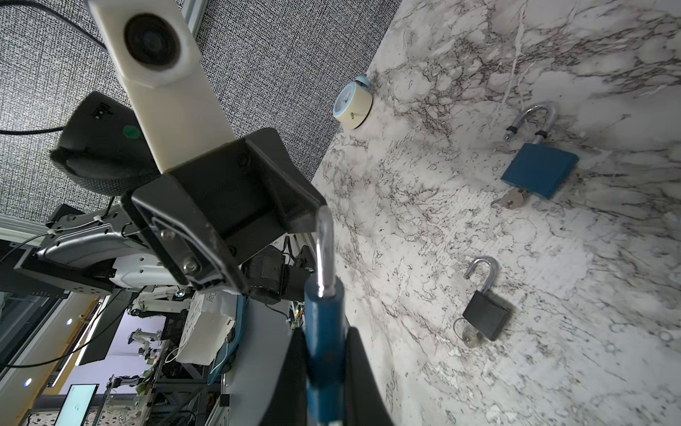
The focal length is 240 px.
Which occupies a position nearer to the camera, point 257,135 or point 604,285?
point 257,135

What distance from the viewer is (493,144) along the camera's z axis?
281mm

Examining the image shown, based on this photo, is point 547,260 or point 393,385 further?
point 393,385

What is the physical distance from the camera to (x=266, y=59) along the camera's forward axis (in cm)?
57.9

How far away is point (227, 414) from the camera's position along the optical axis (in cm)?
66.7

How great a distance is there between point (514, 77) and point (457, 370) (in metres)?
0.306

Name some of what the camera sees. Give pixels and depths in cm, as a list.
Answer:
- blue padlock (537,169): 22.5 cm
- silver key (511,199): 24.2 cm
- smaller black padlock (487,314): 22.9 cm

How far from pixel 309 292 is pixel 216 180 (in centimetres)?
10.2

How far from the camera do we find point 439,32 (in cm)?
41.9

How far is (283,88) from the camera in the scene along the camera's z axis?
0.620 m

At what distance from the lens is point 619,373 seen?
170 mm

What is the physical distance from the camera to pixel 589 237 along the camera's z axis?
0.198 m

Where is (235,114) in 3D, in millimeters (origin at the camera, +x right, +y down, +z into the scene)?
(-271, -237, 606)

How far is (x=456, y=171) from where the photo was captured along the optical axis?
31.1 centimetres

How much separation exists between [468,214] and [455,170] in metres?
0.061

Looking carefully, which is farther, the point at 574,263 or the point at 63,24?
the point at 63,24

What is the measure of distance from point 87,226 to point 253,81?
1.453 ft

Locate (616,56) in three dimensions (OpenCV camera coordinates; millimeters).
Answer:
(239, -127, 215)
